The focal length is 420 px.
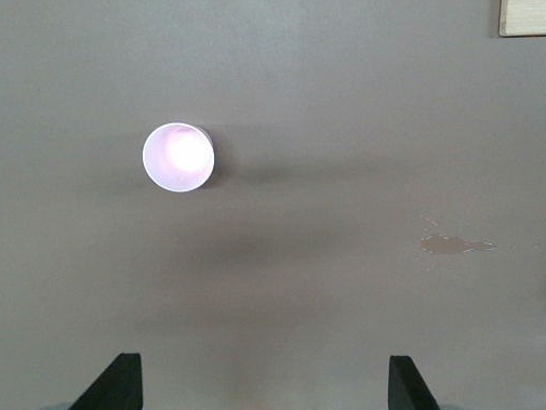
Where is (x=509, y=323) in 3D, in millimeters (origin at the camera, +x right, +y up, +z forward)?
(368, -185, 629)

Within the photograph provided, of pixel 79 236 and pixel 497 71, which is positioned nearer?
pixel 497 71

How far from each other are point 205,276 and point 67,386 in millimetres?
273

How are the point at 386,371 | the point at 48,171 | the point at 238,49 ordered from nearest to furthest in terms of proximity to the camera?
the point at 238,49 < the point at 48,171 < the point at 386,371

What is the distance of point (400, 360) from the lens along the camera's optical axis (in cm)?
14.1

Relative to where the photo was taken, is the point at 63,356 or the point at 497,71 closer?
the point at 497,71

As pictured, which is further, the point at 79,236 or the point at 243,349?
the point at 243,349

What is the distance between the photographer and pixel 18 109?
1.704ft

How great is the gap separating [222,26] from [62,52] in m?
0.190

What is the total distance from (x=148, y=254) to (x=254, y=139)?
213 millimetres

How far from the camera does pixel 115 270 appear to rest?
581 mm

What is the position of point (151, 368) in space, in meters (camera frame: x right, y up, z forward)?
(-0.179, -0.242, 0.626)

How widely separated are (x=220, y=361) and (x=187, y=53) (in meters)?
0.433

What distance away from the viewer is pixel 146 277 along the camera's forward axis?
58.6cm

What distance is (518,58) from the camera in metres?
0.520

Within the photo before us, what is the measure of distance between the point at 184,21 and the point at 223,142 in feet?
0.487

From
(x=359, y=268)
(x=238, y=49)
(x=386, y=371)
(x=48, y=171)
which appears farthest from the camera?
(x=386, y=371)

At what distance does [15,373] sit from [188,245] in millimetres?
323

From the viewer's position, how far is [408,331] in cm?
62.5

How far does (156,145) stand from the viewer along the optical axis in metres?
0.483

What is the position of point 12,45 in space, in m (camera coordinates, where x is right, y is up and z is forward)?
(-0.302, 0.185, 0.499)

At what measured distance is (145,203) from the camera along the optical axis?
558 millimetres

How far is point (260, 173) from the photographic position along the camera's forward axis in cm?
55.2
